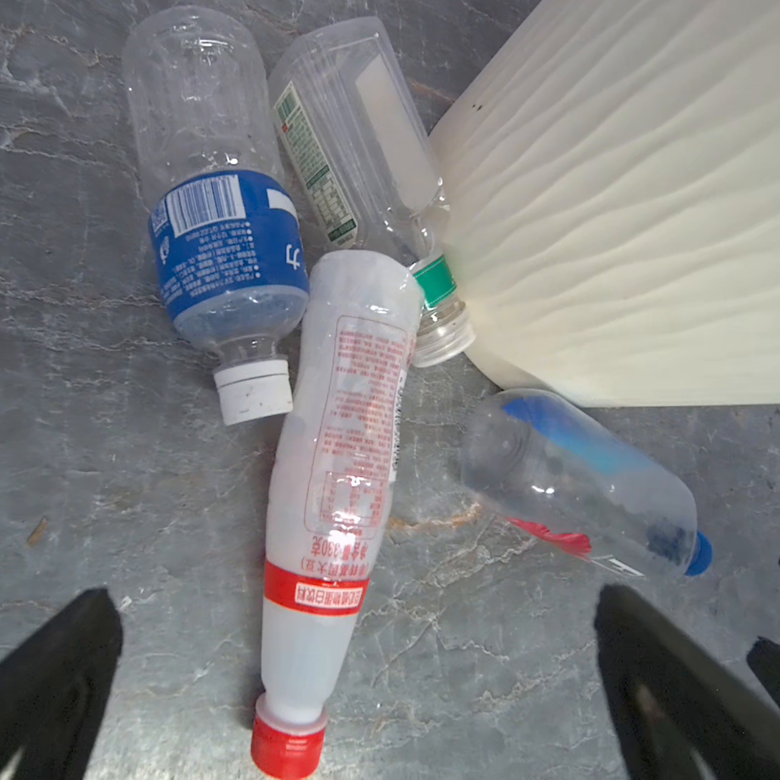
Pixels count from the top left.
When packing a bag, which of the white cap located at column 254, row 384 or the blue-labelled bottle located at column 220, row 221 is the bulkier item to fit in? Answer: the blue-labelled bottle
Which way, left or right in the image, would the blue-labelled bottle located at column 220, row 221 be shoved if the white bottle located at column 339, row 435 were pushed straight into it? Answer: left
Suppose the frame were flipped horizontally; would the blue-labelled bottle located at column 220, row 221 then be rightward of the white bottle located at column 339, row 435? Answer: yes
